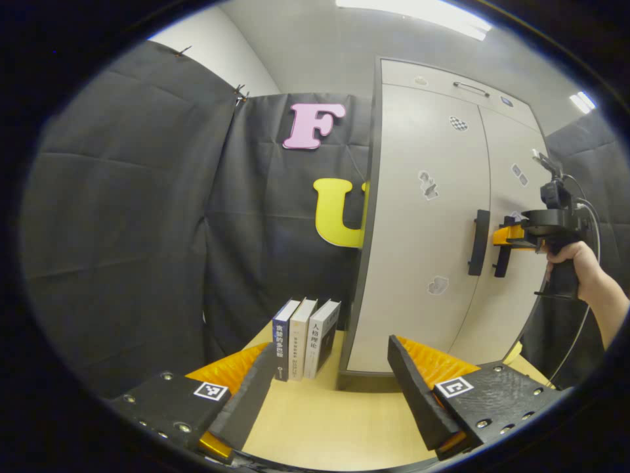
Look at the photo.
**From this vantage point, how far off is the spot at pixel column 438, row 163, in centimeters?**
21.3

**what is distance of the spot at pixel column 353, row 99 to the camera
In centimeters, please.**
65.6

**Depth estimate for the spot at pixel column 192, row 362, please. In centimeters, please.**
53.1

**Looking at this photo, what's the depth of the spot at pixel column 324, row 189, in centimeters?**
65.9

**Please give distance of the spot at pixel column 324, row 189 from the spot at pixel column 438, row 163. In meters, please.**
0.467

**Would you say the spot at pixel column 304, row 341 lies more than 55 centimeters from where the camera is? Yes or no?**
no

